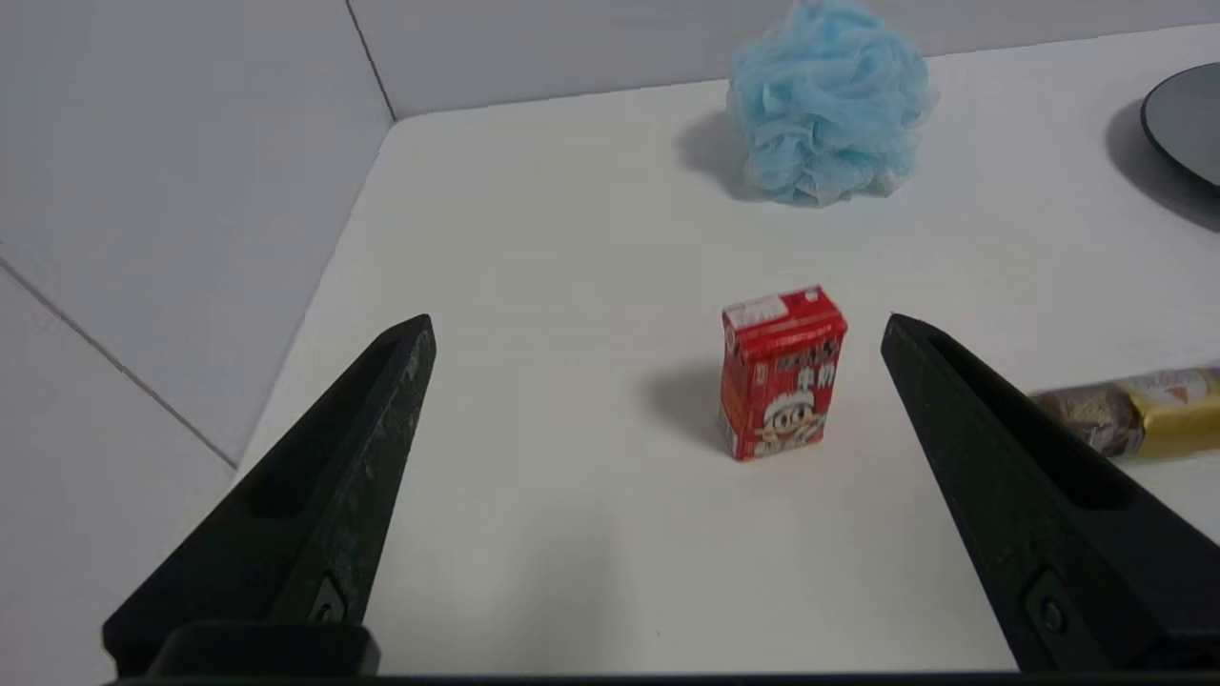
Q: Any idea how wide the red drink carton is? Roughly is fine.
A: Best guess: 0.05 meters.
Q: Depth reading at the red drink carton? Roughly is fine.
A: Roughly 0.26 meters from the viewpoint.
